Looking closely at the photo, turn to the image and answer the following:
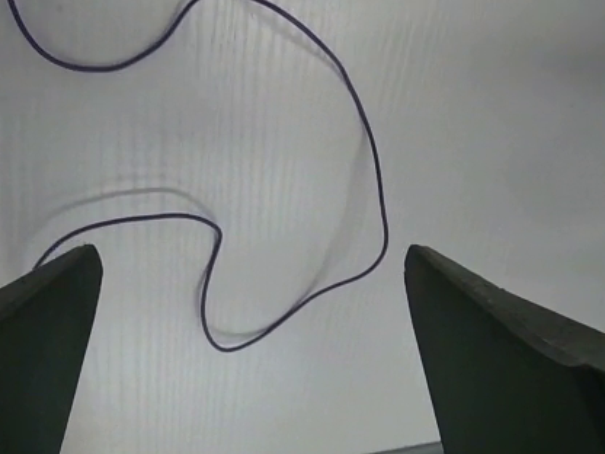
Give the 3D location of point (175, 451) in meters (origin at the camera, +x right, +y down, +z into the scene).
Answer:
(-0.065, 0.113, 0.285)

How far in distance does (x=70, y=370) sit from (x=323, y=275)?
0.156 m

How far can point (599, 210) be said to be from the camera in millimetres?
319

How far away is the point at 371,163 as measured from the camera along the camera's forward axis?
9.85 inches

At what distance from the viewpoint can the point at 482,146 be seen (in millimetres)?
268

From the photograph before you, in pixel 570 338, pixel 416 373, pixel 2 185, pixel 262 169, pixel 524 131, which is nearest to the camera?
pixel 570 338

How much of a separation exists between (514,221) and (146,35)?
0.669 ft

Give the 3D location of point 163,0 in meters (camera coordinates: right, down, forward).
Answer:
(-0.048, -0.078, 0.188)

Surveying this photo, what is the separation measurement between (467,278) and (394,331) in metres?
0.189

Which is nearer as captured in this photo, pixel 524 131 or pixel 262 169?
pixel 262 169

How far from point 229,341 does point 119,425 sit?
0.065m

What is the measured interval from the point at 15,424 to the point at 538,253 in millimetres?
281

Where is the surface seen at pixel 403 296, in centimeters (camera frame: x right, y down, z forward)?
(4.9, 3.5, 29.4)

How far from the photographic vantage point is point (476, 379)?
0.108 m

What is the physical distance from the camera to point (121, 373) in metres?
0.252

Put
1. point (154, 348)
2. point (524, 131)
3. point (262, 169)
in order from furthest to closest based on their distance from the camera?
point (524, 131)
point (154, 348)
point (262, 169)

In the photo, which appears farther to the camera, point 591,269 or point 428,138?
point 591,269

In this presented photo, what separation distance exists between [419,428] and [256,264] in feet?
0.544

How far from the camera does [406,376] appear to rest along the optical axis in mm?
323

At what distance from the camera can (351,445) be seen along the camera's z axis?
0.333m

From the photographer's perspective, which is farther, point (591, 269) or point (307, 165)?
point (591, 269)

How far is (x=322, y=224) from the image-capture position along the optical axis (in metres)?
0.255

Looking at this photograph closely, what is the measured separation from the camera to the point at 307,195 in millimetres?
246
